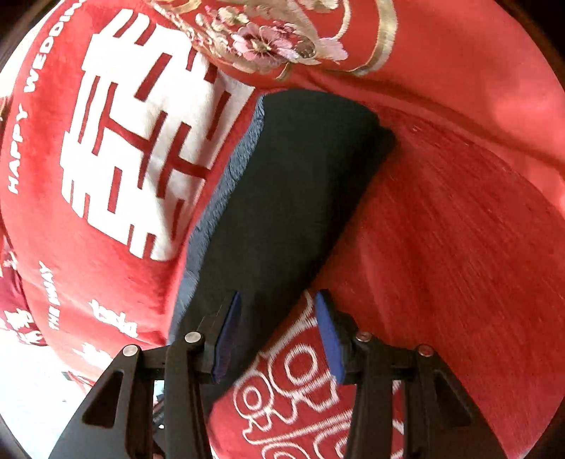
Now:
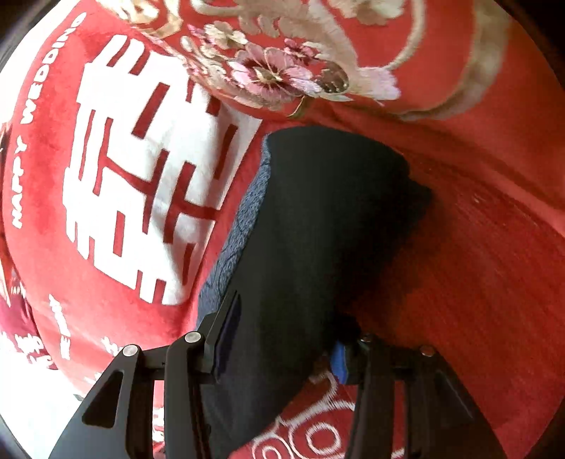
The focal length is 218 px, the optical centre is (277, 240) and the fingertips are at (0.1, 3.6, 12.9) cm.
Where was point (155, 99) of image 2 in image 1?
[158, 67]
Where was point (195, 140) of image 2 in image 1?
[192, 104]
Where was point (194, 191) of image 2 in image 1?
[188, 150]
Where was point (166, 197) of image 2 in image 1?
[161, 155]
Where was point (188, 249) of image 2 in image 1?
[178, 205]
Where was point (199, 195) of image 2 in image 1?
[192, 154]
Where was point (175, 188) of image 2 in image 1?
[171, 146]
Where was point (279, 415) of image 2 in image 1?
[260, 349]
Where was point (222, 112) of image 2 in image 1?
[218, 80]
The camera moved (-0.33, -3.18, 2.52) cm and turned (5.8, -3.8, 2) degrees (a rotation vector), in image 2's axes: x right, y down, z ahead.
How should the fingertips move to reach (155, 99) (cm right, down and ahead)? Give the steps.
Same point in image 1: (158, 67)
Lens distortion: too large to triangulate
Depth by eye ≈ 19.3 cm
Right of the camera ≈ -14.8 cm
Down from the camera ≈ -17.2 cm
From the fingertips = (right, down, depth) - fingertips = (-14.8, -17.2, 19.3) - (0.1, 3.6, 12.9) = (-14.9, -20.8, 6.4) cm
Between the fingers? no
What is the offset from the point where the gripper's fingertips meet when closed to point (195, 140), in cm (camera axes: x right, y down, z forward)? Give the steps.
Same point in image 1: (192, 104)
Lens distortion: too large to triangulate
Depth by eye ≈ 23.6 cm
Right of the camera ≈ -10.2 cm
Down from the camera ≈ -12.4 cm
From the fingertips = (right, down, depth) - fingertips = (-10.2, -12.4, 23.6) - (0.1, 3.6, 12.9) = (-10.3, -16.0, 10.7) cm
Between the fingers? no
